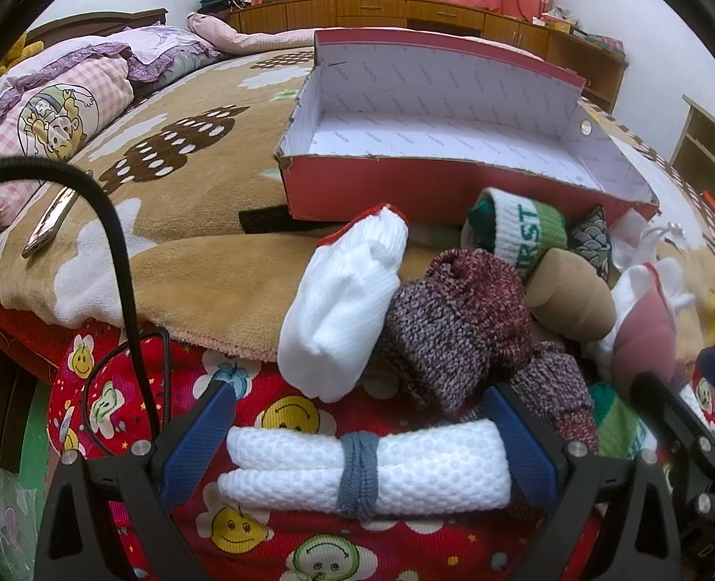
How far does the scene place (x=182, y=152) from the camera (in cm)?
26.3

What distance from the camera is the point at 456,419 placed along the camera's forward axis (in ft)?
0.358

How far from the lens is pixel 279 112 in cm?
29.1

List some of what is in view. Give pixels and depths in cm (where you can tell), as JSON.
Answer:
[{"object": "grey band", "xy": [365, 468]}, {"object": "open red shoebox", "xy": [419, 195], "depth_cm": 15.4}, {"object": "tan roll", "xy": [570, 292], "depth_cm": 11.2}, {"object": "white sock", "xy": [346, 302], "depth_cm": 8.1}, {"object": "black cable", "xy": [121, 268]}, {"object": "phone", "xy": [48, 224]}]

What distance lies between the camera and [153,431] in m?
0.106

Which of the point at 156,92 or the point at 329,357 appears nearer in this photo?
the point at 329,357

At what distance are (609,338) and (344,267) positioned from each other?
0.459 ft

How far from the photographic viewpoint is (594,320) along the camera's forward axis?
4.29 inches

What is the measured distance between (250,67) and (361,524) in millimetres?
934

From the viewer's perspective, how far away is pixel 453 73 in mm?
216

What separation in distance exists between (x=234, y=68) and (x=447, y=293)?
3.106ft

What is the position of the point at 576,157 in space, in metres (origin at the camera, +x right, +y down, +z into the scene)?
(0.235, -0.145, 0.234)

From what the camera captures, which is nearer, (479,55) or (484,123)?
(479,55)

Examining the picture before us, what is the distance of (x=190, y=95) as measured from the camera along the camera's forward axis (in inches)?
19.85

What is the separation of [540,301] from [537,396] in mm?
51

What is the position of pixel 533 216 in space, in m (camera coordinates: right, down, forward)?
(0.090, -0.039, 0.131)

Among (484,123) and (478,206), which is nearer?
(478,206)

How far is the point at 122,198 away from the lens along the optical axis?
21.6 cm
